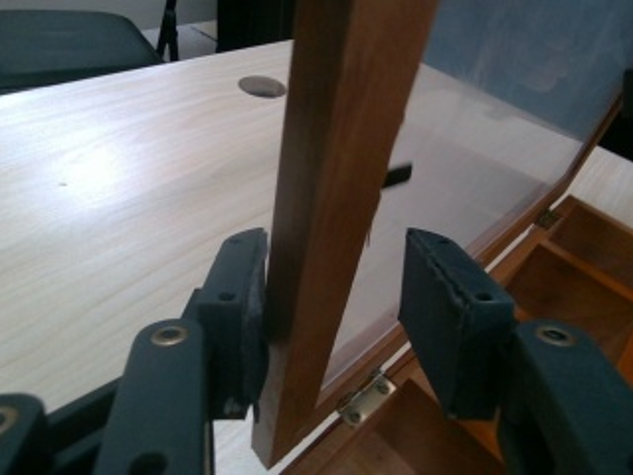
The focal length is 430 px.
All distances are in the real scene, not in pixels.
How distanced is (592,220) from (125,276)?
282 millimetres

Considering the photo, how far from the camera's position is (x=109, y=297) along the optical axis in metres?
0.220

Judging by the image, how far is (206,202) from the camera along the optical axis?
0.948ft

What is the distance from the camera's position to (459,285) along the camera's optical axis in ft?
0.257

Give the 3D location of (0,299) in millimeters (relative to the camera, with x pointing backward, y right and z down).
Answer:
(-206, -158, 31)

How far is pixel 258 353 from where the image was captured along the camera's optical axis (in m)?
0.083

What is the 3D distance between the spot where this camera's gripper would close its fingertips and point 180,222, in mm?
182

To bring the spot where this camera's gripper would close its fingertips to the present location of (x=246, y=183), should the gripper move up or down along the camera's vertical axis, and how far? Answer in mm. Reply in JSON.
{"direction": "up", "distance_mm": 47}

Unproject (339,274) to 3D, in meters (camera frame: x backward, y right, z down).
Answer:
(-0.078, 0.004, 0.007)

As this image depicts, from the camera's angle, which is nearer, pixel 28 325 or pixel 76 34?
pixel 28 325

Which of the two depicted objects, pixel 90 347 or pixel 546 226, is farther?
pixel 546 226

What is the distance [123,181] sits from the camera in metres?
0.287

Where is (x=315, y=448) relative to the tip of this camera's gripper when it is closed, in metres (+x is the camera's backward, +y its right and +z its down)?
(-0.012, -0.004, 0.054)

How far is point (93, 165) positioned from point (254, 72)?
0.224m

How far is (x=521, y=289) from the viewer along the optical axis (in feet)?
0.840

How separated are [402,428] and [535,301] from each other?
0.123 metres

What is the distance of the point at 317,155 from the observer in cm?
6.0

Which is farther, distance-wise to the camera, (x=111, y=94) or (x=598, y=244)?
(x=111, y=94)

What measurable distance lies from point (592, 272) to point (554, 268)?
17 millimetres

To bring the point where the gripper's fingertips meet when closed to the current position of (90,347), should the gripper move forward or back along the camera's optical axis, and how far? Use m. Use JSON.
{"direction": "forward", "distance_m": 0.084}

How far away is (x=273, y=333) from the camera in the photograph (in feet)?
0.275

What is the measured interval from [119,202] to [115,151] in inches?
2.33

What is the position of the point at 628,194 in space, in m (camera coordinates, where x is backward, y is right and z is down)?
(-0.413, 0.289, -0.040)

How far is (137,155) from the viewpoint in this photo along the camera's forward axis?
12.23 inches

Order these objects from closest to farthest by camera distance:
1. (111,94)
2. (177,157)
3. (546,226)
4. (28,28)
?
(546,226), (177,157), (111,94), (28,28)

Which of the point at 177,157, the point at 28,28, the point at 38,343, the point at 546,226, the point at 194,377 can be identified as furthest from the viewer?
the point at 28,28

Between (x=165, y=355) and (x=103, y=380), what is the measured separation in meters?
0.153
